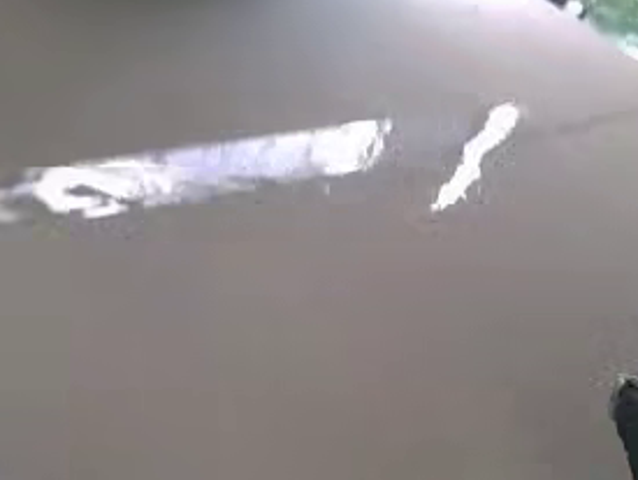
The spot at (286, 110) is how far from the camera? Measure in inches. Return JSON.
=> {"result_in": 14.6}
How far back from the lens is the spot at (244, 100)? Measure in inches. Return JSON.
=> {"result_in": 14.1}
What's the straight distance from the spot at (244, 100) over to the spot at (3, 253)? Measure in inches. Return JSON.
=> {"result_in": 6.2}
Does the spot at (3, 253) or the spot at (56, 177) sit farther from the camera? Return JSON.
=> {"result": "spot at (56, 177)"}
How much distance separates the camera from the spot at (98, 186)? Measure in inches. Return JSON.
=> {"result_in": 10.5}
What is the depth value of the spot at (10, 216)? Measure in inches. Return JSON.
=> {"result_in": 9.3}
